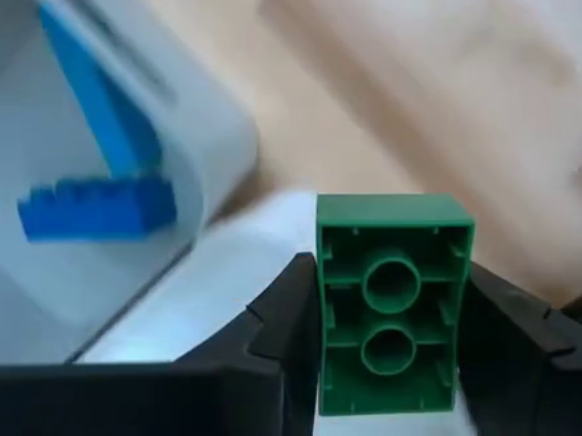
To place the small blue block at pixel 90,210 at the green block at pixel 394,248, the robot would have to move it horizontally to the right in the image.
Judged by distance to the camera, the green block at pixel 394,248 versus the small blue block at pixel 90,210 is closer.
